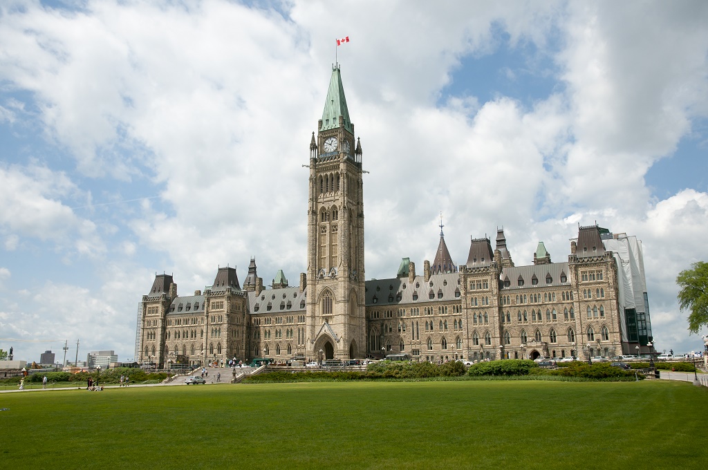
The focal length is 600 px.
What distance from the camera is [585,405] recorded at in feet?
85.0

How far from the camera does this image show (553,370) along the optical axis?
5753 centimetres

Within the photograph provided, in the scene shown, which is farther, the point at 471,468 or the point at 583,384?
the point at 583,384

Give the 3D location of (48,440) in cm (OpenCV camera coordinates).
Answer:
(-936, 629, 1823)

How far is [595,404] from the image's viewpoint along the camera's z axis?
26.2 meters

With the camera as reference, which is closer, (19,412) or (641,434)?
(641,434)

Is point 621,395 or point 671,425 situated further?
point 621,395

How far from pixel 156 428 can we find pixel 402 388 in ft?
81.7

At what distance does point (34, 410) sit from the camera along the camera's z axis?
29094mm

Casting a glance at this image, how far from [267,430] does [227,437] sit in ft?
5.95

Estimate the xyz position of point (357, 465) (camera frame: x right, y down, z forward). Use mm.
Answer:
(74, 5499, 14219)

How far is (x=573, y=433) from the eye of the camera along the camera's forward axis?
1791cm

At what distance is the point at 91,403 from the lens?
3291 centimetres

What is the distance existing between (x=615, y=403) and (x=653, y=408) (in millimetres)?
2137

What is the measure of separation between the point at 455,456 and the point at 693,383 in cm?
3470

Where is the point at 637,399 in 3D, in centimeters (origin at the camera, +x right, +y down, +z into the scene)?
(1375, 796, 2889)

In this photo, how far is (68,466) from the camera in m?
14.5

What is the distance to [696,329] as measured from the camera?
72562 mm

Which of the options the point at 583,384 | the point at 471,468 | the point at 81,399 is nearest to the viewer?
the point at 471,468

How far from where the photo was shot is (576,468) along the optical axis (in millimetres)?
13492

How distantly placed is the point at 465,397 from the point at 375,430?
43.8 ft

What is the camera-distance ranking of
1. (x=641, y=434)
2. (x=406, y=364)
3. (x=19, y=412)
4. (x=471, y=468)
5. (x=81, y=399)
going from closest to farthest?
1. (x=471, y=468)
2. (x=641, y=434)
3. (x=19, y=412)
4. (x=81, y=399)
5. (x=406, y=364)

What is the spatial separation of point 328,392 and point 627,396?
18.6 m
